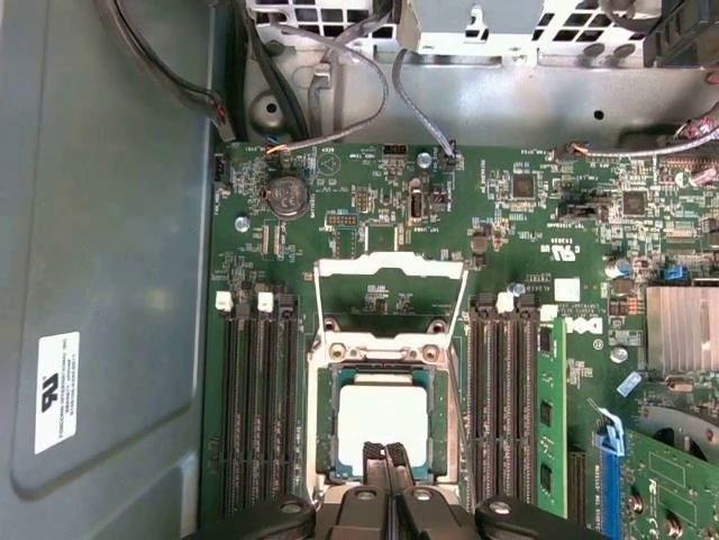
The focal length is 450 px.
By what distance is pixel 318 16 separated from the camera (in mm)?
226

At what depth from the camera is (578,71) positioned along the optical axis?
0.820 ft

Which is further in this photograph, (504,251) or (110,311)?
(504,251)

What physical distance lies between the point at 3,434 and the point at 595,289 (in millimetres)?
241

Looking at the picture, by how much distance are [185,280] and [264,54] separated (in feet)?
0.450

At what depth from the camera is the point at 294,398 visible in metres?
0.222

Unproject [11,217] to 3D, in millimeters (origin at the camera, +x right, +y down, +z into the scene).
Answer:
(-82, -14, 103)

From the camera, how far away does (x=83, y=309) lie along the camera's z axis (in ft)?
0.430

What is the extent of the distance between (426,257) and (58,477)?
0.172 m

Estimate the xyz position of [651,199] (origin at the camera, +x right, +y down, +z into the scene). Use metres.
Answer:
(0.152, -0.040, 0.230)

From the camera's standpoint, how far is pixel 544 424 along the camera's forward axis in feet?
0.689

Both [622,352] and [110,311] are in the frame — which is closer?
[110,311]

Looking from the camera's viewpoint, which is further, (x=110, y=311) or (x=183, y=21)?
(x=183, y=21)

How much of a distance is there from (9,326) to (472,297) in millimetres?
187

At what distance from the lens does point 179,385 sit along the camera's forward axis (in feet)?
0.662

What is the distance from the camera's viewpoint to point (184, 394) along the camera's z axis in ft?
0.681

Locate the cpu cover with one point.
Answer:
(390, 267)

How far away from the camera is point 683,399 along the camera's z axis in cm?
22.2
